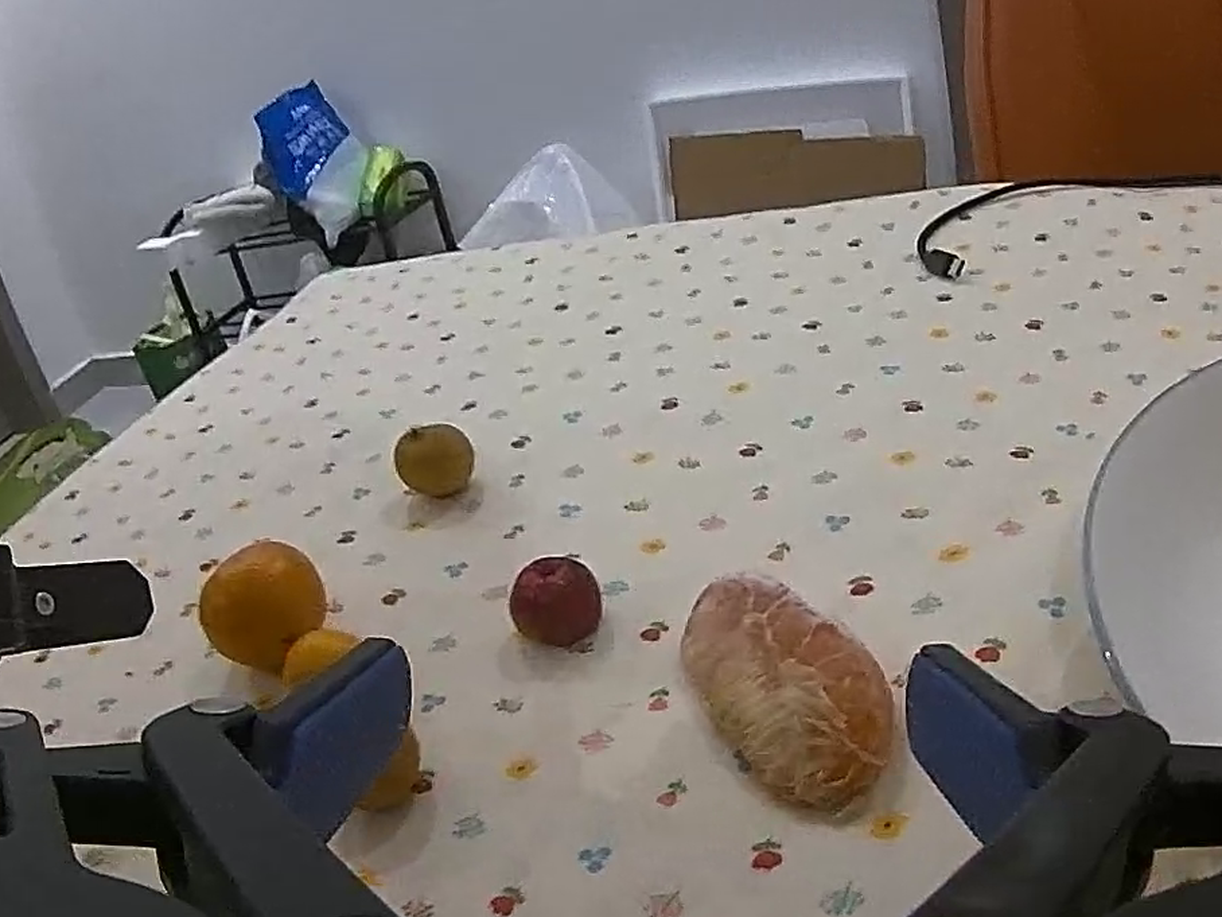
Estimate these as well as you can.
Taking depth into account, the red apple at x=555, y=605 and the brownish-yellow fruit at x=435, y=458 are 3.9in apart.
The true width of the red apple at x=555, y=605 is 1.0in.
